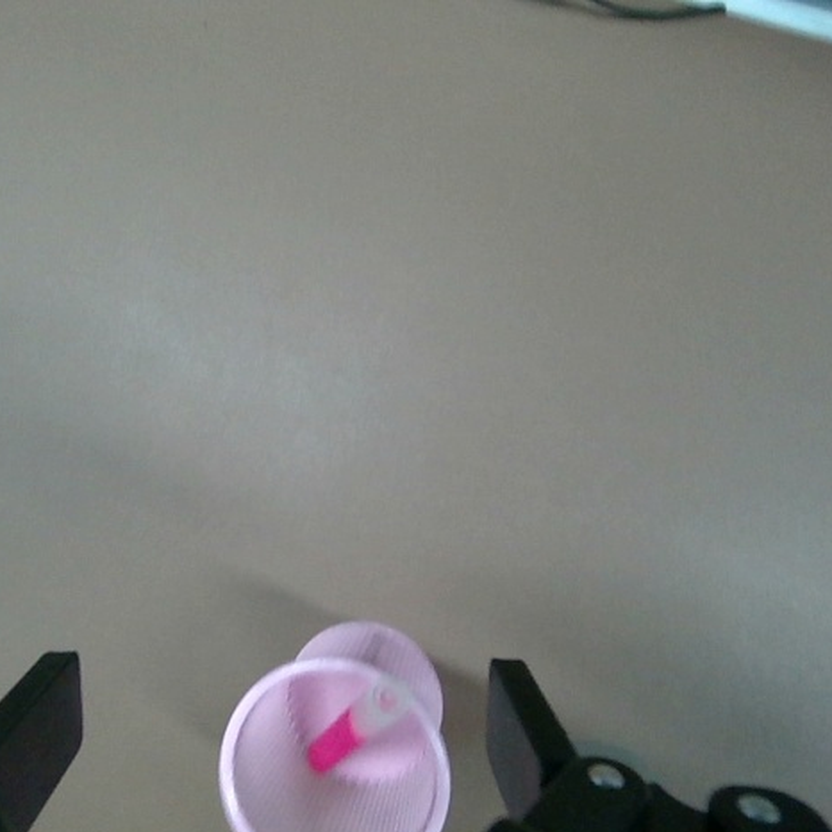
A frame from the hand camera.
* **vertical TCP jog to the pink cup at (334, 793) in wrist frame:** Down: 12.2 cm
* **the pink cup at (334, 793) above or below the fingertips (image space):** Below
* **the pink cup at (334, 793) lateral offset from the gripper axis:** Right: 1.3 cm
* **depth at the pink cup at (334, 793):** 32.8 cm
